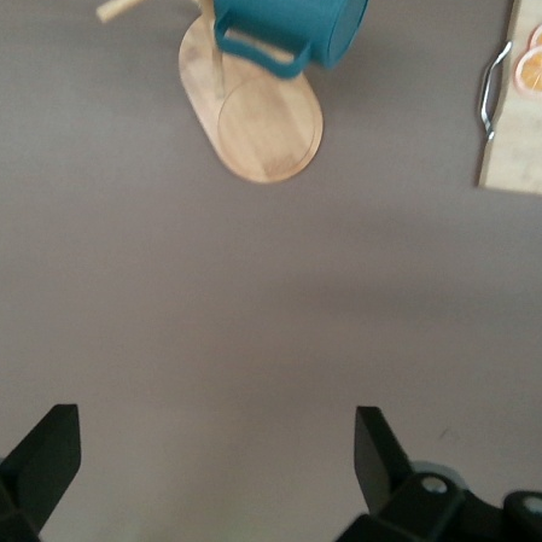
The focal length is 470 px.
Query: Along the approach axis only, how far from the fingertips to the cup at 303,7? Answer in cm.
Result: 18.3
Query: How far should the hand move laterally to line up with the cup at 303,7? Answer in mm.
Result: right: 50
